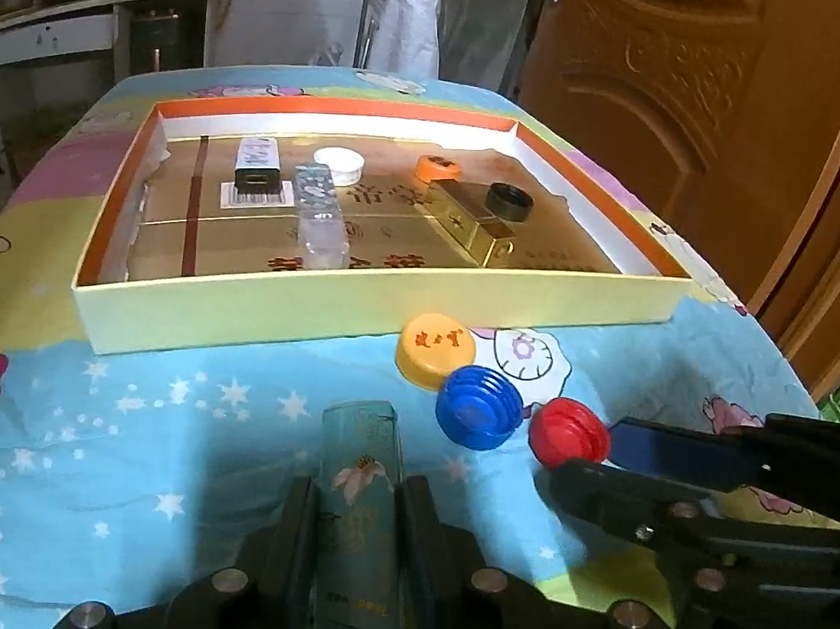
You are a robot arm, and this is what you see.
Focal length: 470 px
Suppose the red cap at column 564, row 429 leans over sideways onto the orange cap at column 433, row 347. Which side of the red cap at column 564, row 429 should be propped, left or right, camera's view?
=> left
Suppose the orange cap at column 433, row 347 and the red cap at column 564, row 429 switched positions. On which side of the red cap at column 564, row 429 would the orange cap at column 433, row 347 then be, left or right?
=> right
